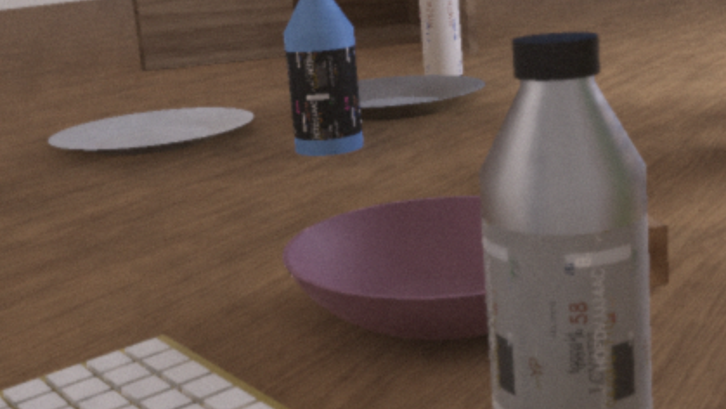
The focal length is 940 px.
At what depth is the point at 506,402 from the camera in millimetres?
350

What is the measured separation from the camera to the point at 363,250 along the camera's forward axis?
0.551 meters

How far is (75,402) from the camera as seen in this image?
0.402m

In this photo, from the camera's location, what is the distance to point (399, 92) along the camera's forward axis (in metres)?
1.177

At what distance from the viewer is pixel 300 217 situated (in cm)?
70.1

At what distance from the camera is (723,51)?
1.342 meters

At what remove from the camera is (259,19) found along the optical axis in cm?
171.3

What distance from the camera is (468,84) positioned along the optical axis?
112.7 cm

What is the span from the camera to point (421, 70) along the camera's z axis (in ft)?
4.650
